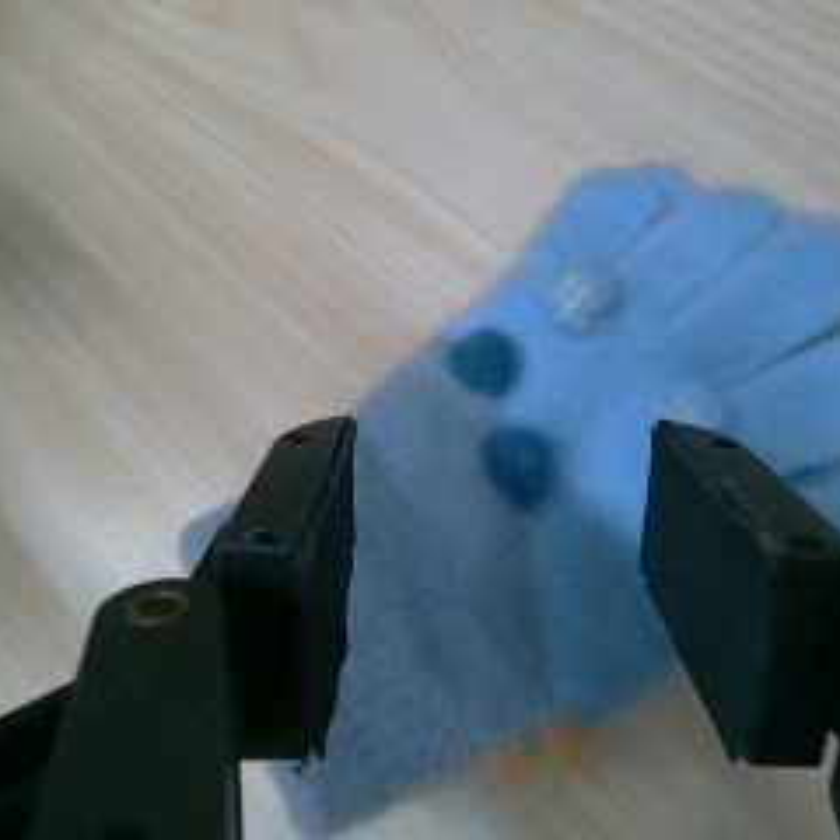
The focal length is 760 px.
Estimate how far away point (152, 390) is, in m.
0.181
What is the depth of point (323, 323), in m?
0.175
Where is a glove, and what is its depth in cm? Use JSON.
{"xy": [631, 383], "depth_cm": 14.3}
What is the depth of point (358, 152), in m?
0.188
